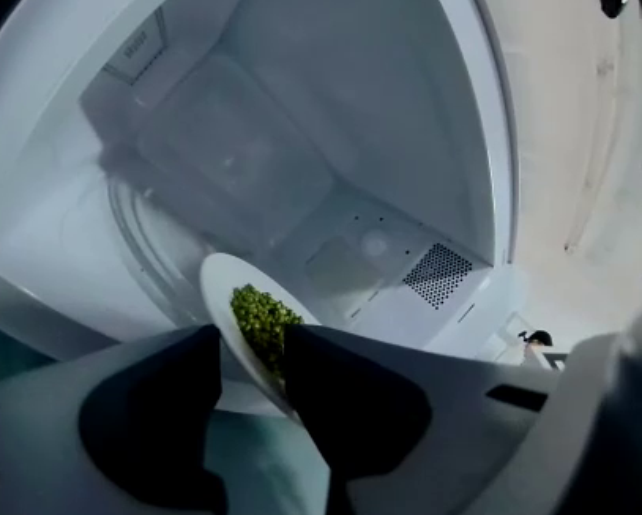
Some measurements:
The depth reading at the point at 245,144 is 291 mm.
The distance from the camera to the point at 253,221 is 366 mm.
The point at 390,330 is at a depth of 248 mm.
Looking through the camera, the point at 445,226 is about 240 mm away.
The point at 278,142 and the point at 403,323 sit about 277 mm from each other.
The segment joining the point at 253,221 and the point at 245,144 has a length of 125 mm.
